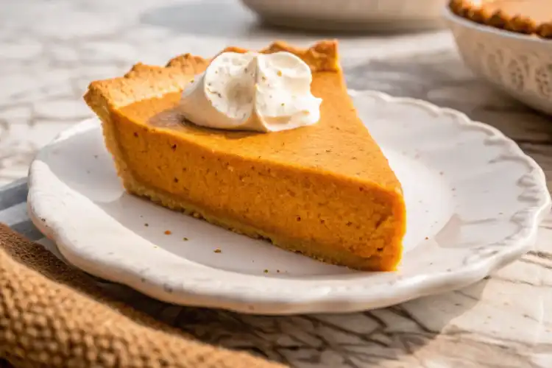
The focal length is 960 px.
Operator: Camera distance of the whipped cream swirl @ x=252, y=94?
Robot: Close to 32.4 centimetres.
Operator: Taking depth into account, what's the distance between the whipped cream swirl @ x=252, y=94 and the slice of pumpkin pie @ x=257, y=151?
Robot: Roughly 2.4 centimetres.
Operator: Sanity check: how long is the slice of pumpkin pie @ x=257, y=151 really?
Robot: I'd say 11.4 centimetres.
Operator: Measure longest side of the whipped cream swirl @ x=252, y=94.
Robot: around 4.7 centimetres
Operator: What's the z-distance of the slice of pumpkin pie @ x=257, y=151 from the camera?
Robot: 31.0 centimetres.
